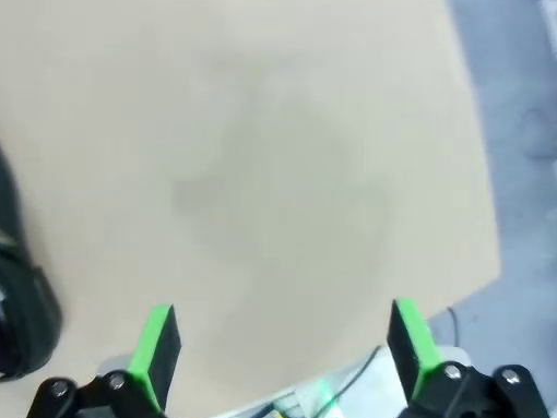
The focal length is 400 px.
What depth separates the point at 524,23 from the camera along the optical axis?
1.426 m

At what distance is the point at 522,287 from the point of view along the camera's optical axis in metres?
1.693

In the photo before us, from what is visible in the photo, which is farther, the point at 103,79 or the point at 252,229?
the point at 252,229

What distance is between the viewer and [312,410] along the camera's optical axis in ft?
1.882

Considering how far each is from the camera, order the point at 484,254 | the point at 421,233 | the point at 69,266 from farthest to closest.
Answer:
the point at 484,254, the point at 421,233, the point at 69,266

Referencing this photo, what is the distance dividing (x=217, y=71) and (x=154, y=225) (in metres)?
0.150

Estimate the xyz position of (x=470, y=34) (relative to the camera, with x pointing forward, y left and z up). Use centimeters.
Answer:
(137.0, -77.7, 70.1)

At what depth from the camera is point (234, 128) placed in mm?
350

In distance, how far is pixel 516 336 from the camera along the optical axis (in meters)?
1.761

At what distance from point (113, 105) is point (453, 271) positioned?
16.26 inches

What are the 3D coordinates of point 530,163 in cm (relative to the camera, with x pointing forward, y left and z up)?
(155.5, -114.9, 20.1)

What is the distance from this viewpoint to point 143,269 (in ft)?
1.161

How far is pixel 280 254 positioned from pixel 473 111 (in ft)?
0.895

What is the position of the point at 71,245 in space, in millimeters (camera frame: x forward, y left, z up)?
(333, 191, -34)

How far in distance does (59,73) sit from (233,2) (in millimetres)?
169

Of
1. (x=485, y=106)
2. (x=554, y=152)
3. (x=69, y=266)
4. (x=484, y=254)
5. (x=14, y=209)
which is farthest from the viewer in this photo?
(x=554, y=152)

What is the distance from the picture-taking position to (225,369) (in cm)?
39.6

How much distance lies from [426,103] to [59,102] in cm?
36.2

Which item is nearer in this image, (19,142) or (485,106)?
(19,142)

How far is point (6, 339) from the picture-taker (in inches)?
9.83

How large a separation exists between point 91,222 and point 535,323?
2226mm

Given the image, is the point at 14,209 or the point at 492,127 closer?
the point at 14,209

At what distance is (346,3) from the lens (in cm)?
35.1
